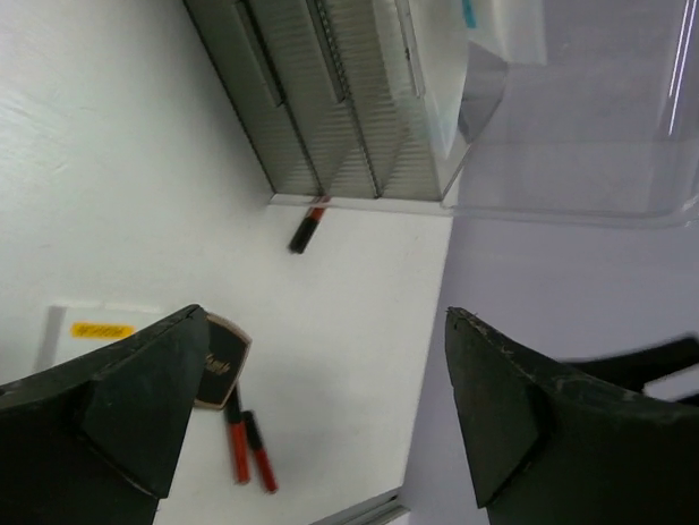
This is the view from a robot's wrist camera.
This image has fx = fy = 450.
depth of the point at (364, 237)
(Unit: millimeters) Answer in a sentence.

The camera sees the point at (364, 237) at a depth of 565 millimeters.

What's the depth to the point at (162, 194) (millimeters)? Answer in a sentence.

Looking through the camera, the point at (162, 194) is about 302 millimeters away.

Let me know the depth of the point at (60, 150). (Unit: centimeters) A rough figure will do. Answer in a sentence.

The camera is separated from the point at (60, 150) by 24 centimeters.

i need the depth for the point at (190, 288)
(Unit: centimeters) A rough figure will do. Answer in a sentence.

In camera coordinates, the point at (190, 288) has a depth of 33 centimeters.

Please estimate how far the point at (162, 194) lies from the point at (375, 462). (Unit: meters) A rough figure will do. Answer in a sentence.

The point at (162, 194) and the point at (375, 462) are 0.54 meters apart.

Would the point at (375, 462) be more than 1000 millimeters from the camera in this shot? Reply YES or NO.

NO

